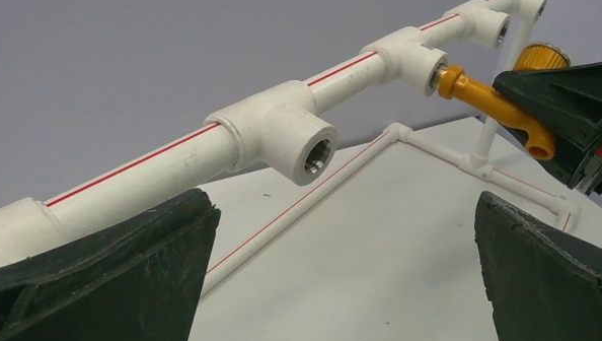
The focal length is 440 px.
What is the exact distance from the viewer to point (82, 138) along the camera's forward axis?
66.2cm

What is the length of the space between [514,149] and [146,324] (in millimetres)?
956

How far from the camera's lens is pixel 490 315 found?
1.944ft

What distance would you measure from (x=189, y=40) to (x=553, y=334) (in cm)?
63.2

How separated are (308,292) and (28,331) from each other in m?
0.563

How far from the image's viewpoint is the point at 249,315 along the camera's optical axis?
584 millimetres

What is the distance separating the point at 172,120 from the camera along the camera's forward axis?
70.6 centimetres

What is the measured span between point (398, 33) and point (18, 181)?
57.9cm

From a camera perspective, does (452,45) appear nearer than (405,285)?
No

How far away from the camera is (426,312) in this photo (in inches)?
23.40

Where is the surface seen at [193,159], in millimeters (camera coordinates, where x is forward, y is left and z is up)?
(219, 51, 5)

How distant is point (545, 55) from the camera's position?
29.4 centimetres

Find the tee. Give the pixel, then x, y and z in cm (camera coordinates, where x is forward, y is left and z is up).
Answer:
(415, 63), at (31.5, -8.5, 7.9)

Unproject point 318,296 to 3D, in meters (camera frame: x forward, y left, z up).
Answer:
(0.609, -0.026, -0.171)

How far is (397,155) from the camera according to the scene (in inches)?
34.57

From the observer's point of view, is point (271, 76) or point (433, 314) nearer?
point (433, 314)

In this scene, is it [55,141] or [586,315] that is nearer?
[586,315]

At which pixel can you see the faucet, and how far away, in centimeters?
[488, 97], 30.3 centimeters

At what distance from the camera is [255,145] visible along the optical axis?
239 mm
